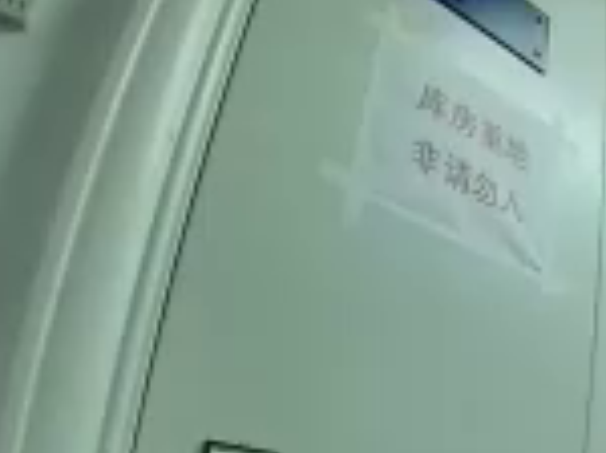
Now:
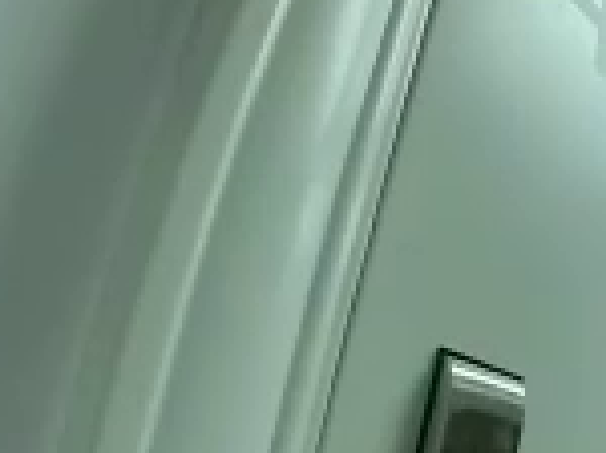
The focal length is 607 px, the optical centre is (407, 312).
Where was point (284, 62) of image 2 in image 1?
[72, 290]
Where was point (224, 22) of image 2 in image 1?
[36, 275]
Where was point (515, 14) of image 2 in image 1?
[265, 197]
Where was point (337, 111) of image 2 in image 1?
[114, 306]
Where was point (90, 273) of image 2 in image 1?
out of view
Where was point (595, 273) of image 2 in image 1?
[353, 367]
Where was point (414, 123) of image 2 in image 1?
[177, 297]
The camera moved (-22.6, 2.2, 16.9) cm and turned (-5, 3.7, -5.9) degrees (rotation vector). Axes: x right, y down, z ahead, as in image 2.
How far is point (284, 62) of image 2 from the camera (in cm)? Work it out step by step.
Match in image 1: (72, 290)
Lens distortion: too large to triangulate
Depth ≈ 23.8 cm
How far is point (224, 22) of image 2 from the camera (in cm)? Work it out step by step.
Match in image 1: (36, 275)
Lens distortion: too large to triangulate
Depth ≈ 22.2 cm
